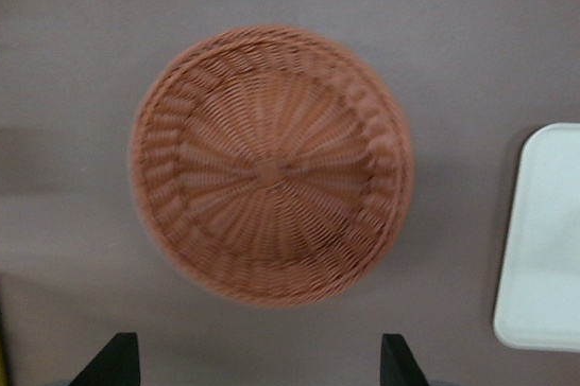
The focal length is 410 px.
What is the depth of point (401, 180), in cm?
41.0
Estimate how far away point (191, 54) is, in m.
0.400
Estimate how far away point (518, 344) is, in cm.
49.1
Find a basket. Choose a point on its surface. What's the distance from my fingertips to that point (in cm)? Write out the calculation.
Where the fingertips would meet: pixel (263, 339), depth ≈ 16.3 cm
Basket: pixel (273, 162), depth ≈ 46.6 cm
Forward = object depth − fingertip depth = 46.6 − 16.3 = 30.3 cm
Right of the fingertips ≈ -1.1 cm
Down from the fingertips ≈ -10.4 cm
Total distance = √(forward² + right² + down²) = √(30.3² + (-1.1)² + (-10.4)²) = 32.1 cm
